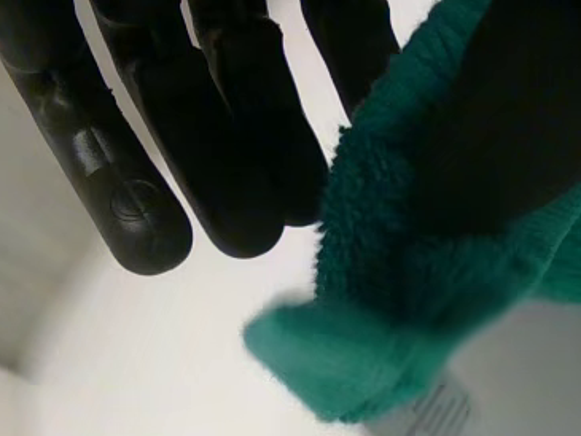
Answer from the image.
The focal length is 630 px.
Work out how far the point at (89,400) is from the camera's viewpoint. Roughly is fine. 19 inches
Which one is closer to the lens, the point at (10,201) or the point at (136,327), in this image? the point at (136,327)
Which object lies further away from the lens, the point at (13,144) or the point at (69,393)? the point at (13,144)
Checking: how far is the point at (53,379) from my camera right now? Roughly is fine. 23 inches
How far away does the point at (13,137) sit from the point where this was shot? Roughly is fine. 24 inches
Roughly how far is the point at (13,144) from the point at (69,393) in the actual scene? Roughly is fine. 10 inches
